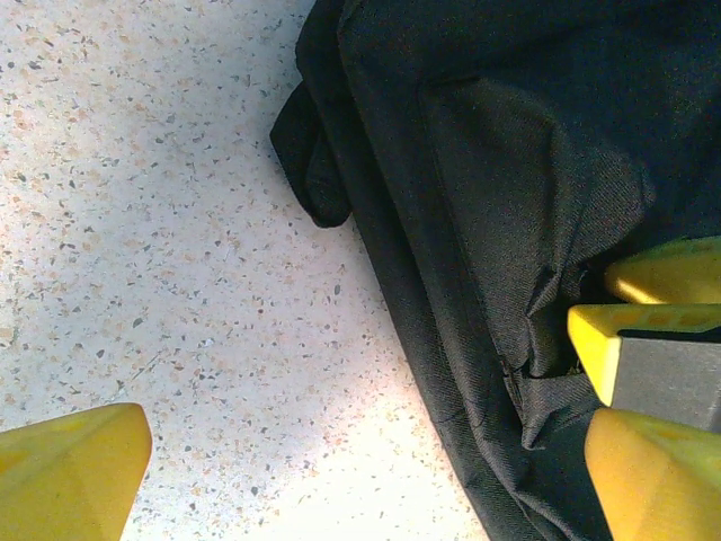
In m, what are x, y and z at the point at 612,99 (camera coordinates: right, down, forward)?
(0.109, -0.074, 0.188)

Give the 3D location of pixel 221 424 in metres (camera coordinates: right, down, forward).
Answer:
(-0.065, 0.072, 0.204)

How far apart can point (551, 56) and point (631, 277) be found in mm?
106

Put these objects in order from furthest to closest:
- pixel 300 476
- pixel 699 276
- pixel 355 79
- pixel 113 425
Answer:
1. pixel 300 476
2. pixel 699 276
3. pixel 355 79
4. pixel 113 425

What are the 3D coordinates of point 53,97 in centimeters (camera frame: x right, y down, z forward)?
(-12.8, -7.2, 18.1)

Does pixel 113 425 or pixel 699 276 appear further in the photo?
pixel 699 276

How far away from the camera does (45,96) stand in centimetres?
18.0

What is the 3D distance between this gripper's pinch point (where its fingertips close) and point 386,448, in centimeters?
16.0

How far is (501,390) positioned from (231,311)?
0.13 meters

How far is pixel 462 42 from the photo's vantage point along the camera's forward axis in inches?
6.70

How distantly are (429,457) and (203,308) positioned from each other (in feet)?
0.50

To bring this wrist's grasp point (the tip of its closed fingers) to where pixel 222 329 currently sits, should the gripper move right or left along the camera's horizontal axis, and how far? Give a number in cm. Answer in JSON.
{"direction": "left", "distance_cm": 6.6}

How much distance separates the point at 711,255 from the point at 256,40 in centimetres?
23.0

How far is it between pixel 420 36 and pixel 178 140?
0.381 ft

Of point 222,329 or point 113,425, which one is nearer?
point 113,425

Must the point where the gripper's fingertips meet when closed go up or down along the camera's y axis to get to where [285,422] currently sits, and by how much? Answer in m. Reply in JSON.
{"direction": "down", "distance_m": 0.041}

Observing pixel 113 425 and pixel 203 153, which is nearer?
pixel 113 425

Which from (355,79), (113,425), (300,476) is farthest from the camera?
(300,476)

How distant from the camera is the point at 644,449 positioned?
75 mm

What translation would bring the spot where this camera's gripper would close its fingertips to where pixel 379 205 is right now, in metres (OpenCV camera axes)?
(0.007, -0.061, 0.092)

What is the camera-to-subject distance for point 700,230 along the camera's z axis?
21.9cm

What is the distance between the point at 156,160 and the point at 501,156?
0.15m

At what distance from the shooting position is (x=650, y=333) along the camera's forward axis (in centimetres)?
15.0

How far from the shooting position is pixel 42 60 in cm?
18.0

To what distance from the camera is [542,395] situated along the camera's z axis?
0.19 m

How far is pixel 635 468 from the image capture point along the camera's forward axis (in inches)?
3.06

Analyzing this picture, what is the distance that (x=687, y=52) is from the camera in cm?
20.7
